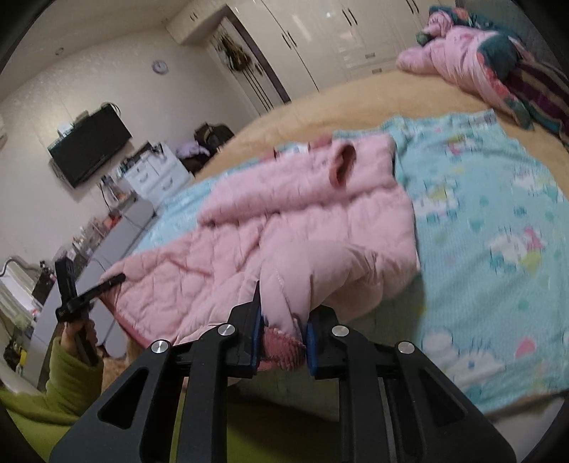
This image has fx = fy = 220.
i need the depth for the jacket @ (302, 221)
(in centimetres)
37.8
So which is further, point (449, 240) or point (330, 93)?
point (330, 93)
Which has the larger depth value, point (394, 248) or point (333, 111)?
point (333, 111)
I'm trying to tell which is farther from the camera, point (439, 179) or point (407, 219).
point (439, 179)
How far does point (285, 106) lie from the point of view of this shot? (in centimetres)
162.0
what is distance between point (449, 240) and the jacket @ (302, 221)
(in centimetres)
24.3
